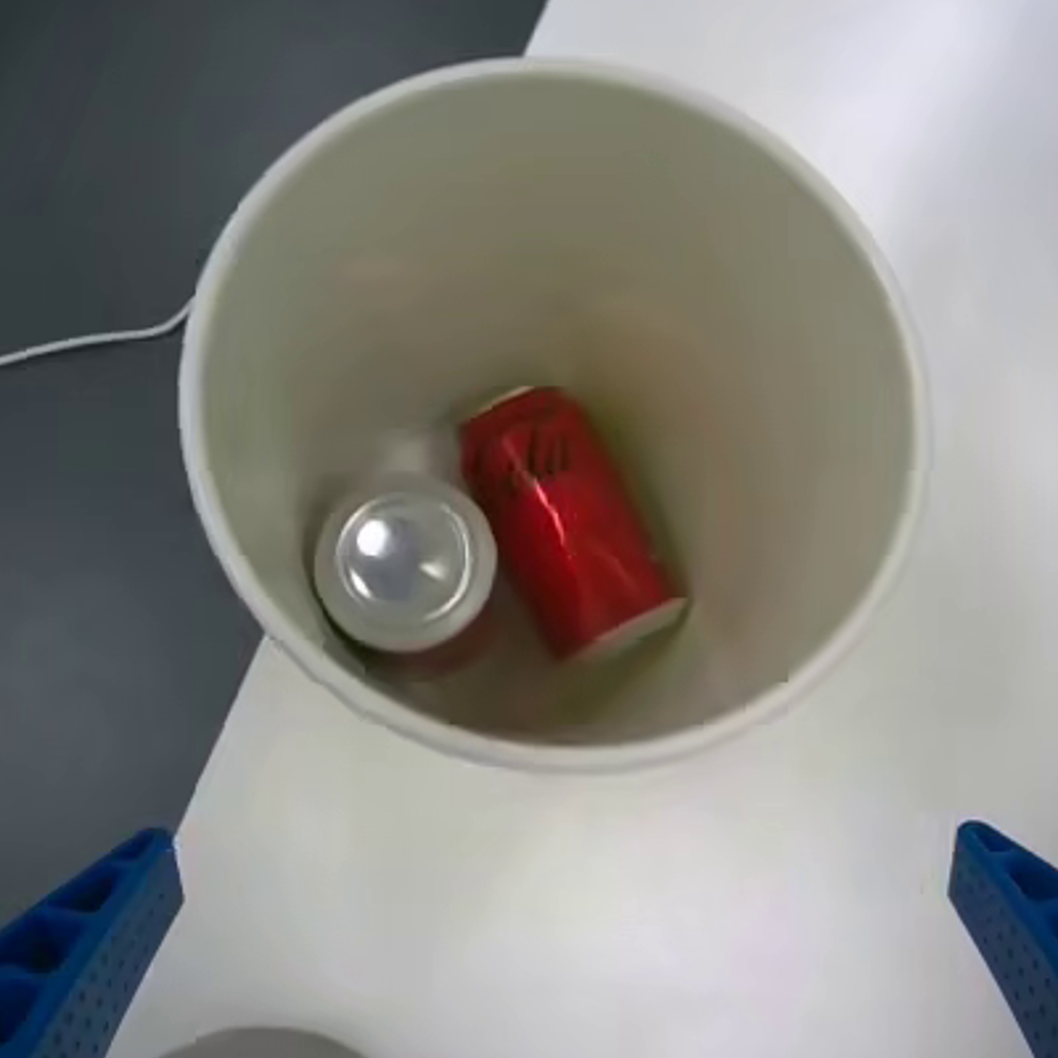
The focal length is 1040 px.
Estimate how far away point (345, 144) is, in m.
0.295
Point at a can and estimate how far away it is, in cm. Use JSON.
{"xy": [551, 498], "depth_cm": 41.0}
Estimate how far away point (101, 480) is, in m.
1.256
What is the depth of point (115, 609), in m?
1.221
